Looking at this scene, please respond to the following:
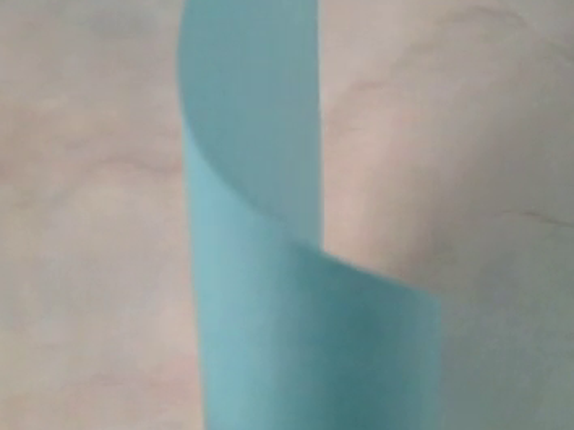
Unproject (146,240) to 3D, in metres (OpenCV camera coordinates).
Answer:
(-0.068, 0.013, 0.314)

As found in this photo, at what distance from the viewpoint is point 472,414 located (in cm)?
19.1

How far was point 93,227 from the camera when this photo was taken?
34.9cm

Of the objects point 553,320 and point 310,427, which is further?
point 553,320

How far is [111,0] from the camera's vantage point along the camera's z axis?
333mm

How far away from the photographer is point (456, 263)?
196 mm

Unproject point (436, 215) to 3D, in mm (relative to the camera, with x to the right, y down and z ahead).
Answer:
(48, 0, 201)

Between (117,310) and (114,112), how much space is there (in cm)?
10.2

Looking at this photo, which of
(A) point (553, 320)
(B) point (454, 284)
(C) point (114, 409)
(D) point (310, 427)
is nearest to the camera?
(D) point (310, 427)

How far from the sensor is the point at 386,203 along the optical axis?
0.21 meters

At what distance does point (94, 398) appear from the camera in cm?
35.4

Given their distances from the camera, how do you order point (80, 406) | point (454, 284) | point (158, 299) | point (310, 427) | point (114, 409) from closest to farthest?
1. point (310, 427)
2. point (454, 284)
3. point (158, 299)
4. point (114, 409)
5. point (80, 406)

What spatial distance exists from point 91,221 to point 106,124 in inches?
2.09

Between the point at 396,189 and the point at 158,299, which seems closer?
the point at 396,189

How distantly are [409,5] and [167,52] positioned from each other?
131 millimetres

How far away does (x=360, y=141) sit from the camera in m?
0.22

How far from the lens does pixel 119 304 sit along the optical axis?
1.094ft

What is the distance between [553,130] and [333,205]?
8.3cm

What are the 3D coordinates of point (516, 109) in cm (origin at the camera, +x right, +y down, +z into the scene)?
(6.6, -3.0, 18.2)

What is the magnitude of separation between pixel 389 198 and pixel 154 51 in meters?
0.15

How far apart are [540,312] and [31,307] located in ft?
1.07

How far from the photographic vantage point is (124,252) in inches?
12.94

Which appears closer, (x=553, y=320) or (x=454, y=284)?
(x=553, y=320)
